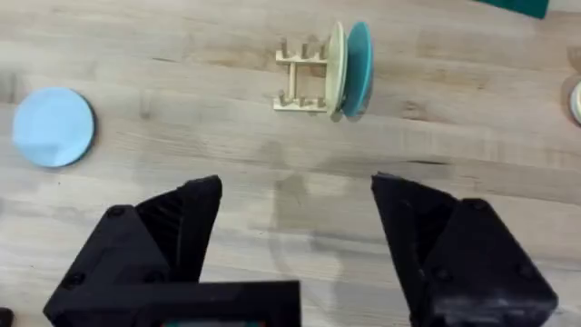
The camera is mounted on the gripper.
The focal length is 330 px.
(1) Find the depth of the cream plate at (337, 69). Report lengths in millimetres. Return JSON.
Solution: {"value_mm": 379}
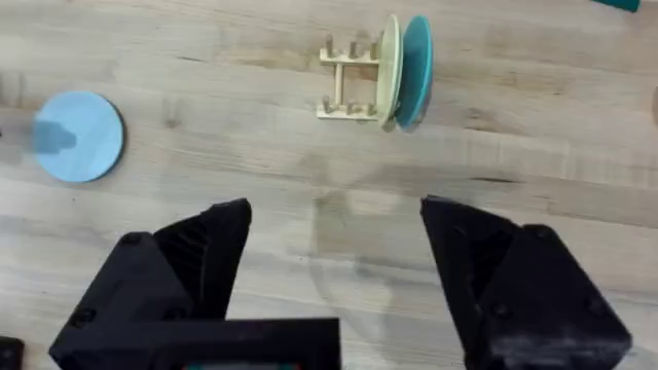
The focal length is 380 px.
(2) Find the depth of the rack at (349, 80). Report lengths in millimetres. Return JSON.
Solution: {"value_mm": 465}
